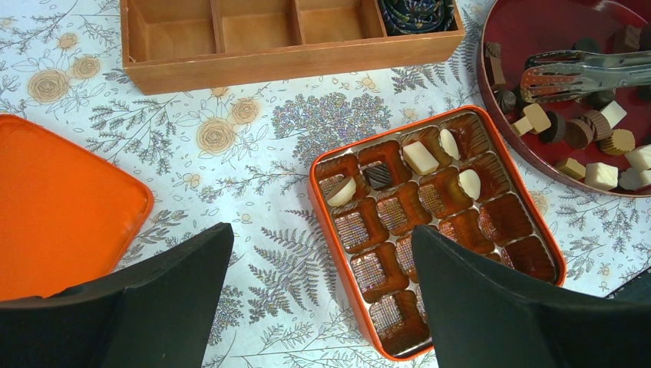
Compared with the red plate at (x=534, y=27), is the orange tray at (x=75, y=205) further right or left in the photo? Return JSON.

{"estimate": "left"}

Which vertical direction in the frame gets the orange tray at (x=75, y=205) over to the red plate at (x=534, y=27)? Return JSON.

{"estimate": "up"}

